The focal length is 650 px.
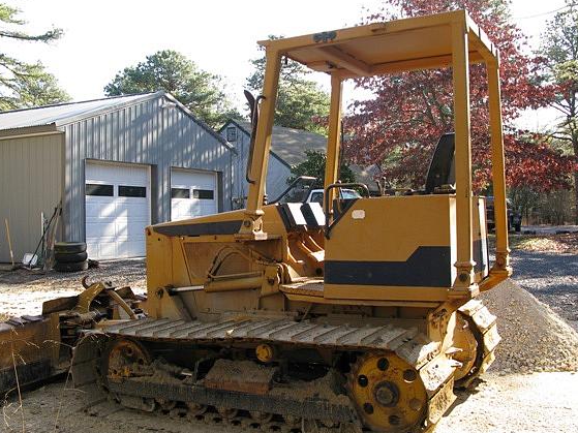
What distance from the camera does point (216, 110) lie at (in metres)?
50.3

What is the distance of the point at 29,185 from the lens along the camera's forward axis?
1751 centimetres

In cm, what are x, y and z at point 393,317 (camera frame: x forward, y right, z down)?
(472, 76, 74)

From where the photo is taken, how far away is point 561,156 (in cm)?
1979

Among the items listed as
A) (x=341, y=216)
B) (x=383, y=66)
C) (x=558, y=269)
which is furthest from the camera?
(x=558, y=269)

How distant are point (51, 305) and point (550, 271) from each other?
11807 mm

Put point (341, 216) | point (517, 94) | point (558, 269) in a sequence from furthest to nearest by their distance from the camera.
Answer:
point (517, 94)
point (558, 269)
point (341, 216)

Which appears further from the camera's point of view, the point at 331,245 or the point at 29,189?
the point at 29,189

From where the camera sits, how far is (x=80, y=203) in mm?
17301

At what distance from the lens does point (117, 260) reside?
720 inches

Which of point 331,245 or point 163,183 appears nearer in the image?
point 331,245

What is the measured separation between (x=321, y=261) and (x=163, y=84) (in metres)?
44.0

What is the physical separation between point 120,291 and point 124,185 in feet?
41.6

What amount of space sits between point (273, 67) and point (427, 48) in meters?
1.28

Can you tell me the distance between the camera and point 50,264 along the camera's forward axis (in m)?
16.6

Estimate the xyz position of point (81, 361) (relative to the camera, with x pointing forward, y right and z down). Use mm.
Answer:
(5453, -1744, 1215)

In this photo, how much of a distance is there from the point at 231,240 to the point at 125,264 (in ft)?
41.9

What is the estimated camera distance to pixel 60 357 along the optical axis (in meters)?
6.16

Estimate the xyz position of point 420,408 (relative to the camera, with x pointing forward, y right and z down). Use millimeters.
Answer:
(4196, 850, 1245)

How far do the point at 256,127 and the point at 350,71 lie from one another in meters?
1.31

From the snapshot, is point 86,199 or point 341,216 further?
point 86,199

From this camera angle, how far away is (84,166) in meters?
17.4

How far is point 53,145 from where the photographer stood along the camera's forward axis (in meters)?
17.1
